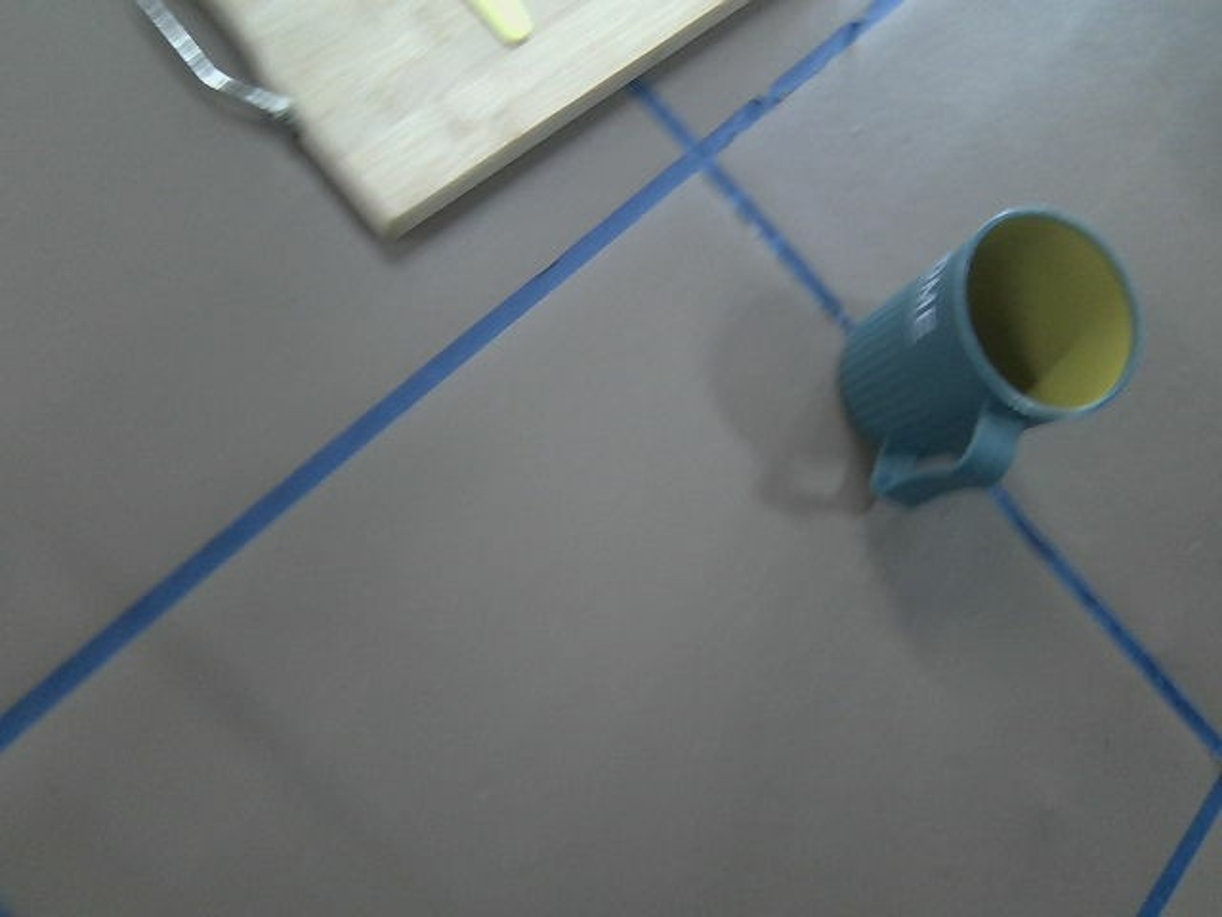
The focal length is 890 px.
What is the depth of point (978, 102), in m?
0.48
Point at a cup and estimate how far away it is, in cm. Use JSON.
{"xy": [1016, 335], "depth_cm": 39.9}
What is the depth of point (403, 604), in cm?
34.5
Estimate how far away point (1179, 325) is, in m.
0.48
